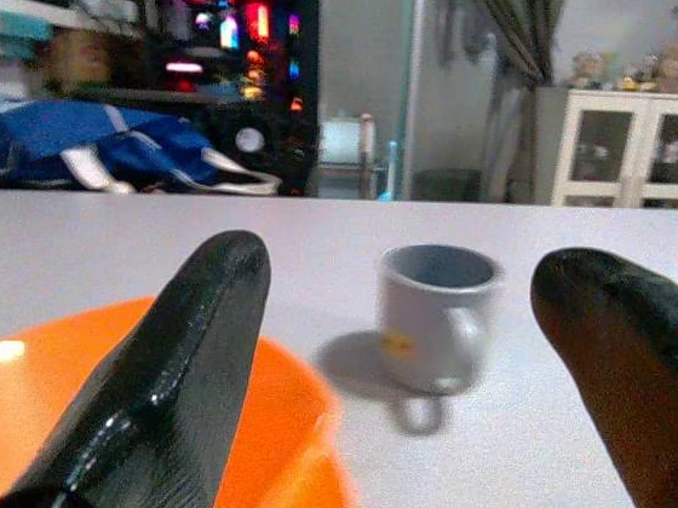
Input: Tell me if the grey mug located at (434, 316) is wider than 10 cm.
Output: No
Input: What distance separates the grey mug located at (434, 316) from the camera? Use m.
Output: About 0.299 m from the camera.
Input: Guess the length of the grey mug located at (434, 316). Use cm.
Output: 10.7 cm, roughly.
